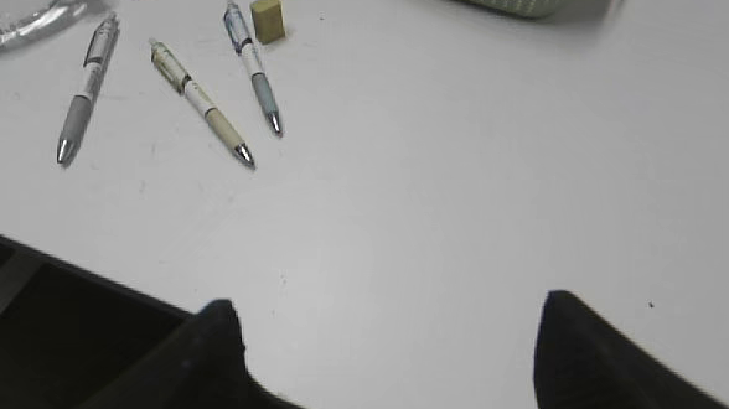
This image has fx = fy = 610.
can u tell if the pens at (205, 104) is left or right of gripper
left
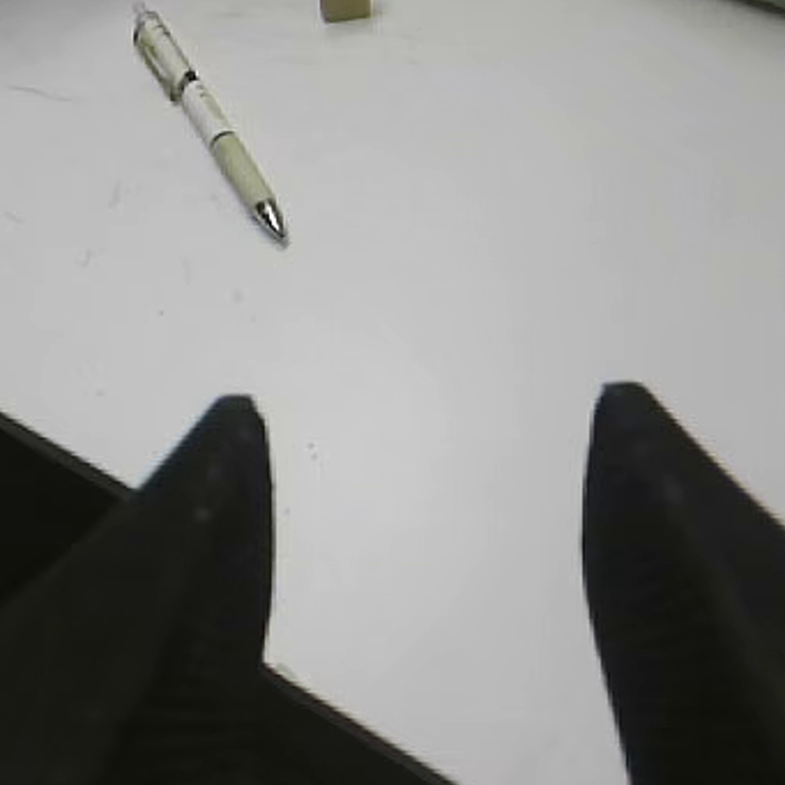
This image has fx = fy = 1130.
can u tell if the white pen at (212, 120) is left or right of gripper
left
